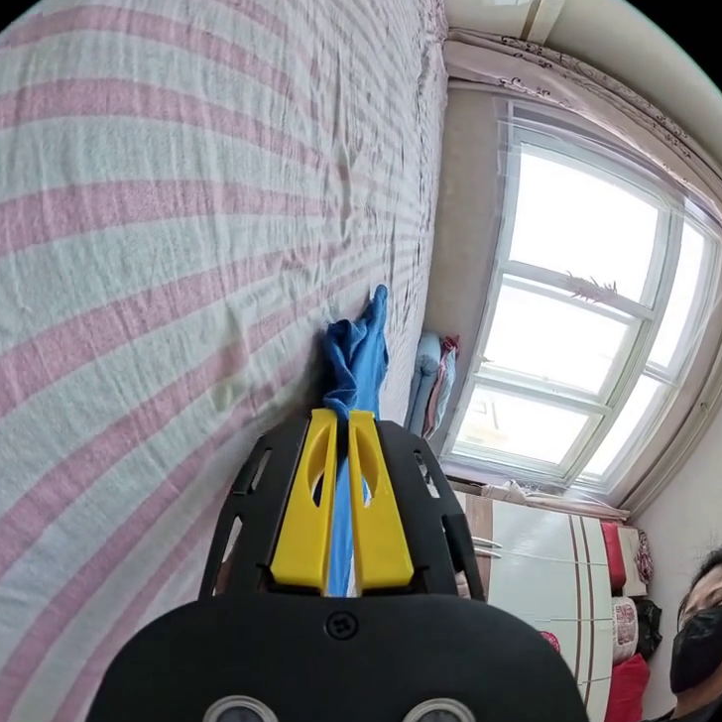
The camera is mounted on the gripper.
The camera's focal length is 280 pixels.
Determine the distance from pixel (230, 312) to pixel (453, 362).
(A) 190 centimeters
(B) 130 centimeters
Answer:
A
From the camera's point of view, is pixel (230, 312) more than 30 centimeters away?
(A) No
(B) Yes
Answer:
A
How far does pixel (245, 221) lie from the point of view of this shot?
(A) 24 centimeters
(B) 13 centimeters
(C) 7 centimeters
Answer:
B
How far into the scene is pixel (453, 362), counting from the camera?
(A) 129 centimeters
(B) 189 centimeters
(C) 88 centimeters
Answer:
B
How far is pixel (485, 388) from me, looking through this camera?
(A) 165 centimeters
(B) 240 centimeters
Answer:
B
